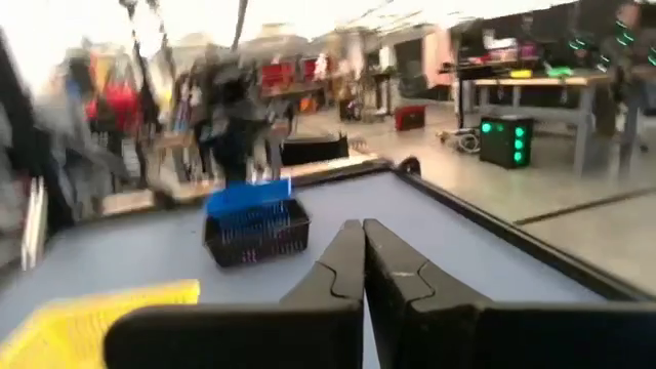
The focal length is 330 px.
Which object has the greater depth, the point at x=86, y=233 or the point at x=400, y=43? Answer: Farther: the point at x=400, y=43
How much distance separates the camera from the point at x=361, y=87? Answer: Its depth is about 16.7 ft.
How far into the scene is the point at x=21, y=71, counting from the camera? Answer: Maybe 2.0 ft.
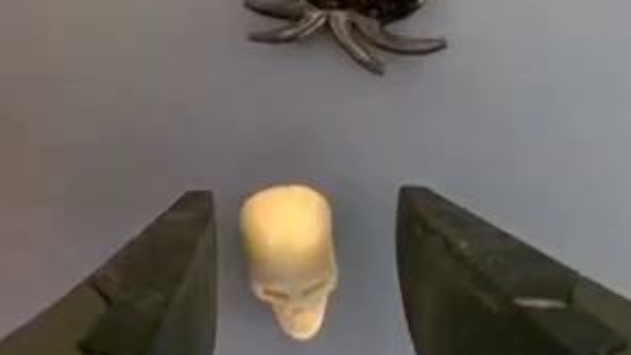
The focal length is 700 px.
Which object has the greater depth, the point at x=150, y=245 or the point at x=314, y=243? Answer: Farther: the point at x=314, y=243
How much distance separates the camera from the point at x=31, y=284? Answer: Its depth is about 0.4 ft.
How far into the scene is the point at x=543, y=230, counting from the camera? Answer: Maybe 0.4 ft.
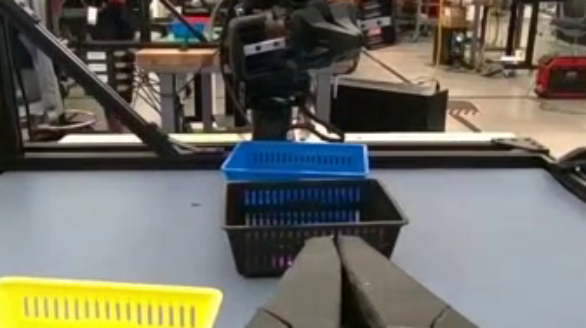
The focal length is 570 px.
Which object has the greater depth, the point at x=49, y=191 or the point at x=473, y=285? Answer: Farther: the point at x=49, y=191
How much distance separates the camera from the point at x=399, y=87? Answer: Its depth is about 9.3 ft.
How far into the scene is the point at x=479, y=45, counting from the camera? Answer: Maybe 16.2 ft.
